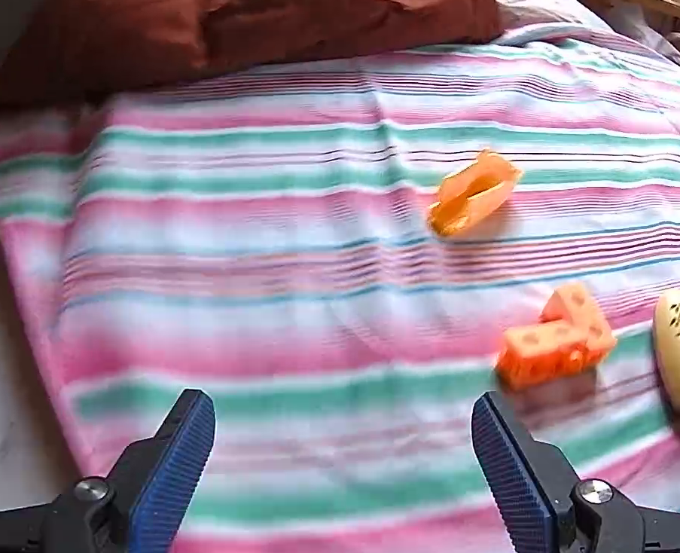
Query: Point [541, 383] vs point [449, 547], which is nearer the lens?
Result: Point [449, 547].
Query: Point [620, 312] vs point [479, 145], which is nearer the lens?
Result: Point [620, 312].
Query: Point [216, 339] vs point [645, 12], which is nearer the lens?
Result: Point [216, 339].
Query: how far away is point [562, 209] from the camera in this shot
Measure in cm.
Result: 26.9 cm.
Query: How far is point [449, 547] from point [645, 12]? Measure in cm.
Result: 111.4 cm.
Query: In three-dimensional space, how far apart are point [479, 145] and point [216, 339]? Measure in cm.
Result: 21.3 cm.
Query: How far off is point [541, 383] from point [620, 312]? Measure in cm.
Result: 7.5 cm.
